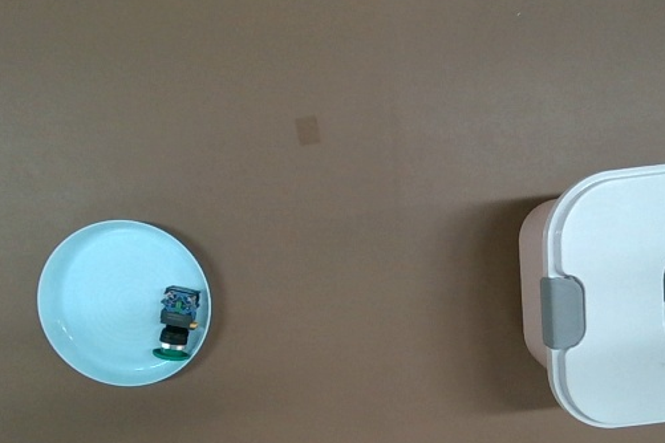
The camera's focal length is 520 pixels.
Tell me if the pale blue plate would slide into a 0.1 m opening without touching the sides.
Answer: no
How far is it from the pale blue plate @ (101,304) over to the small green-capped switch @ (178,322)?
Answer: 0.097 m
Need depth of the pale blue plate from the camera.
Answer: 0.574 m
